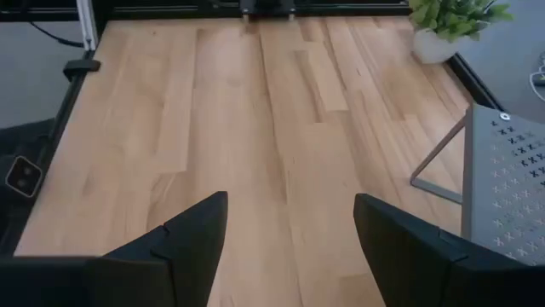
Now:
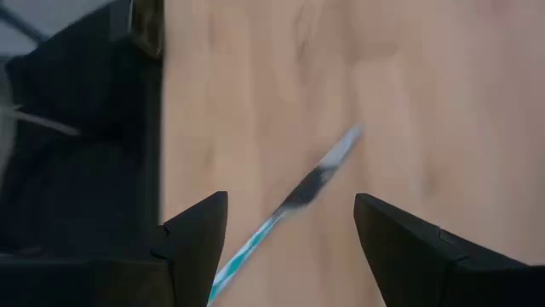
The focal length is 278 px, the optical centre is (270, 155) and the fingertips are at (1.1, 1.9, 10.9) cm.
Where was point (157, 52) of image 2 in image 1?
[31, 194]
